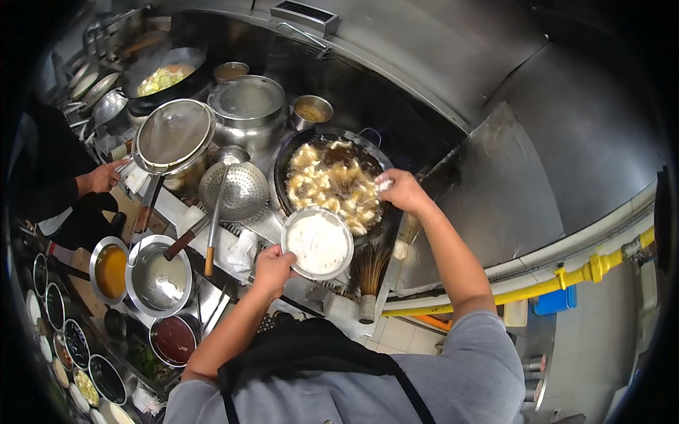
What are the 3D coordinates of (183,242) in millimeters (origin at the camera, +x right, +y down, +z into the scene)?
(-394, 54, 441)

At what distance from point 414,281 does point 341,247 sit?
1.028 feet

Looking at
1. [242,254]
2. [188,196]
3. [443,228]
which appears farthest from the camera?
[188,196]

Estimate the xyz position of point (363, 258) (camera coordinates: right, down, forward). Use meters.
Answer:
(0.079, 0.129, 0.721)

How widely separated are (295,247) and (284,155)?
34.1 centimetres

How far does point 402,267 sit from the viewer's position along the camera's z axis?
75.6 centimetres

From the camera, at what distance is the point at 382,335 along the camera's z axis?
1.41 m

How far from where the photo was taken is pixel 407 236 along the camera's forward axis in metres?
0.83

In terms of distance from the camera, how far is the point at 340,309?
2.039ft

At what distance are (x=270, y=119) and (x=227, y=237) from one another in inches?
18.62

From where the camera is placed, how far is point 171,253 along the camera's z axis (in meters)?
0.41

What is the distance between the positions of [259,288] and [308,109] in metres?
0.79

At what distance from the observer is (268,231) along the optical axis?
69.1 centimetres

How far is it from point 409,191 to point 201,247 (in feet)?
1.91

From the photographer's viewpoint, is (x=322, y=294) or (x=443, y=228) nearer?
(x=443, y=228)

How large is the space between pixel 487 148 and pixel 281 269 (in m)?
0.68

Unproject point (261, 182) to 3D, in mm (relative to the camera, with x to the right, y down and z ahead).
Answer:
(-271, -131, 706)

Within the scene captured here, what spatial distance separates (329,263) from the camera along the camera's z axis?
0.47 meters

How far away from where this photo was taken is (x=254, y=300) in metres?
0.34

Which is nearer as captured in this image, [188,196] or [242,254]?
[242,254]

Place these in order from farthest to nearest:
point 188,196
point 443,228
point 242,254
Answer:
point 188,196
point 242,254
point 443,228

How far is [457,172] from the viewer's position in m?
0.71
